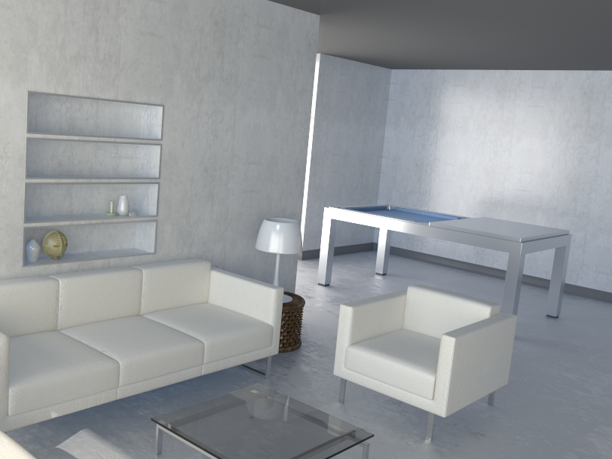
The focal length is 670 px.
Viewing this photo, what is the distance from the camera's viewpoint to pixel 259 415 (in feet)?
10.7

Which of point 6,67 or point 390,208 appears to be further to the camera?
point 390,208

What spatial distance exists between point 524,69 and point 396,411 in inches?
209

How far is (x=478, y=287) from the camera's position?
7650 mm

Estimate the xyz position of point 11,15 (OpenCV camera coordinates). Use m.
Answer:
(-1.55, -1.13, 3.45)

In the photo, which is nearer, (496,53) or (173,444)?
(173,444)

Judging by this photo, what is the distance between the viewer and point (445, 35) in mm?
5812

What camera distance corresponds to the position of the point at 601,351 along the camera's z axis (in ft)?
18.4

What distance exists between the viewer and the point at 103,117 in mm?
4214

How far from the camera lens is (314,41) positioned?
5.32 metres

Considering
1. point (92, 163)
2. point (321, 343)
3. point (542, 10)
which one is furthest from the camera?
point (321, 343)

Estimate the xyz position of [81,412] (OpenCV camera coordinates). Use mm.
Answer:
(-1202, 978, 3527)

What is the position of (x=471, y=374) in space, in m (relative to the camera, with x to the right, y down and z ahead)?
(0.91, 0.80, 3.72)

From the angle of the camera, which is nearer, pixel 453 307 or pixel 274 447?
pixel 274 447

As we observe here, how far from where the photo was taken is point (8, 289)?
11.3ft

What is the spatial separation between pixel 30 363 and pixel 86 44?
1835mm

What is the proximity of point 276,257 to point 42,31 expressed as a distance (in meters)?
2.20

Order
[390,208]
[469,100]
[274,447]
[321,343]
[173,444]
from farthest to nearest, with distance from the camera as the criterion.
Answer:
[469,100], [390,208], [321,343], [173,444], [274,447]

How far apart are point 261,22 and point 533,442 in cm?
329

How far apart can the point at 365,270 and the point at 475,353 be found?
4.27 m

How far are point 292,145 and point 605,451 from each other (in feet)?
9.89

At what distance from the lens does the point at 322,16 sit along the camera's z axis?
5.35 meters

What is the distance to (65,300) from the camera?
371cm
